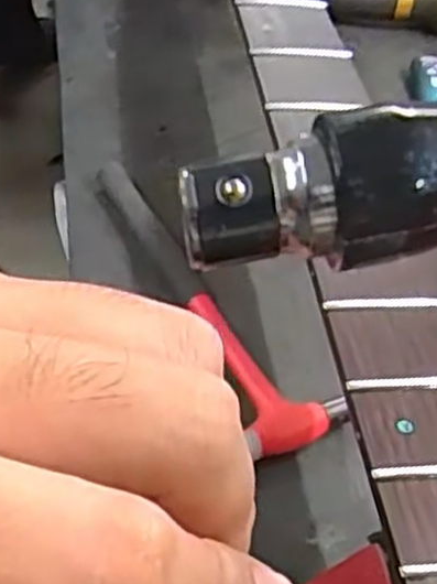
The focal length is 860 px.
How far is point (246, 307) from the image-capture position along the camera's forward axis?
15.43 inches

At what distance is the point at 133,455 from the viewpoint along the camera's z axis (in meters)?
0.135

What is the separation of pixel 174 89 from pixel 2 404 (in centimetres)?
40.0

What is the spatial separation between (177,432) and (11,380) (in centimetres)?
2.7

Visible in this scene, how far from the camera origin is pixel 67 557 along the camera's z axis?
11.5 centimetres

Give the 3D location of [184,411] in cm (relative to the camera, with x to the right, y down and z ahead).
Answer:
(-0.5, 1.9, 13.6)

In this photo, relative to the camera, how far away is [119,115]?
48.8 centimetres

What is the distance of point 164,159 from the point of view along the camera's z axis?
46.9 cm

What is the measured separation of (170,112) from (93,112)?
0.141ft

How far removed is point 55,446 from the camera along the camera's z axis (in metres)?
0.132

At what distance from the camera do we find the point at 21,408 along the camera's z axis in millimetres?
131

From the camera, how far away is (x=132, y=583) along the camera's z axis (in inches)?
4.57

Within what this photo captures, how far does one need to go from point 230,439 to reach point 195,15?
473 mm

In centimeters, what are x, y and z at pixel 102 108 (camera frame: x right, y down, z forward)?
(-6.5, -10.1, 48.9)

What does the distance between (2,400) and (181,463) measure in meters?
0.030

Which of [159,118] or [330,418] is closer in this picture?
[330,418]

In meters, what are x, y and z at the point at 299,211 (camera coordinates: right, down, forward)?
(0.007, -0.007, 0.081)

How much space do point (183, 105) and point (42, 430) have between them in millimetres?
386

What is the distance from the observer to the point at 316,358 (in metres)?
0.373
